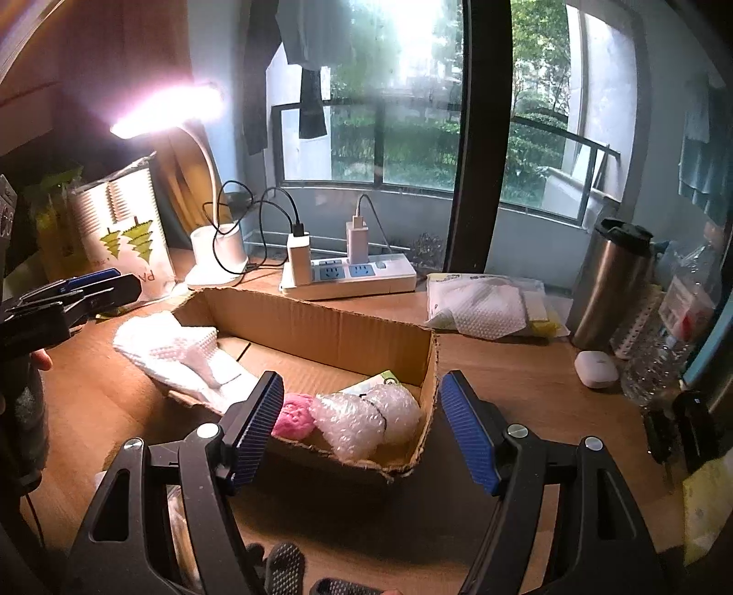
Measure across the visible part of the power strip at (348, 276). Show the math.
Physical size ~ 18.9 cm
Edges: (280, 283), (414, 270)
Size in pixels = sqrt((414 - 280)**2 + (283 - 270)**2) = 135 px
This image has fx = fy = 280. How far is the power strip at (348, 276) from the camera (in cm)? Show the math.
Distance from the camera = focal length * physical size / size in pixels = 280 * 18.9 / 135 = 39.2 cm
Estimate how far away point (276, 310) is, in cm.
27.3
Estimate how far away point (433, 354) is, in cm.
21.9
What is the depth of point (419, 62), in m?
0.339
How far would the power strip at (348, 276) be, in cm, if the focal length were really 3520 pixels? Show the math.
Distance from the camera = focal length * physical size / size in pixels = 3520 * 18.9 / 135 = 492.8 cm
